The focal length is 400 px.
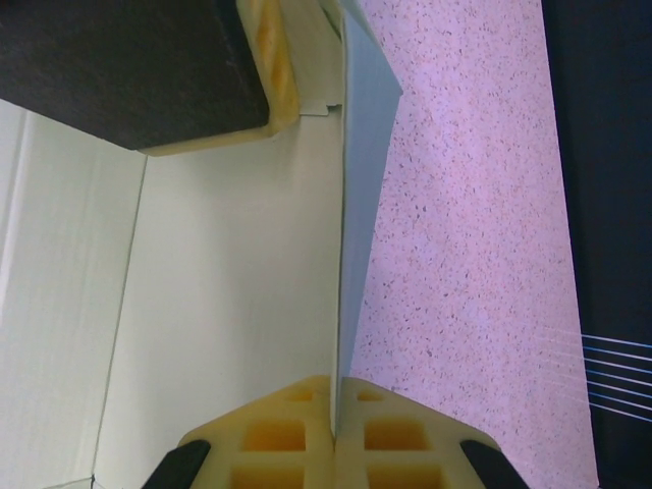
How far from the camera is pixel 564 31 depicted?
1.373 ft

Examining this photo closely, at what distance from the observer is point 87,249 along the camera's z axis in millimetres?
154

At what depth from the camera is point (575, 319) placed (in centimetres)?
49.0

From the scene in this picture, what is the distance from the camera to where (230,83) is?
6.5 cm

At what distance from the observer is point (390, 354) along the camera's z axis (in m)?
0.274

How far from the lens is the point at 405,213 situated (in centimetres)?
27.9

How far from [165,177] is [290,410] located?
12.4 cm

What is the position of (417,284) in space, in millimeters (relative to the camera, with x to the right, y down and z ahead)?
(65, 26, 289)

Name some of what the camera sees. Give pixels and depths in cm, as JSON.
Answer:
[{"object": "sheet", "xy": [224, 285], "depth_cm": 15.8}]

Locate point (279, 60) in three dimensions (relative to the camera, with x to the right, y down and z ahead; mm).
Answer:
(-10, -40, 84)

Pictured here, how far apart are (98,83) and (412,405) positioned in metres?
0.080

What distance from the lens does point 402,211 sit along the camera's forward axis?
10.89 inches

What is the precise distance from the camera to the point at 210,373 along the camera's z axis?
6.22 inches

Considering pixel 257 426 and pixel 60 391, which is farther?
pixel 60 391

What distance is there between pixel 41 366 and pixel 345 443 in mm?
138

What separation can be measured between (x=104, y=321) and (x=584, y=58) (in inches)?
19.62

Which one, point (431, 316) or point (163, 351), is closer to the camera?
point (163, 351)

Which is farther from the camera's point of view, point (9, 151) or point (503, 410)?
point (503, 410)
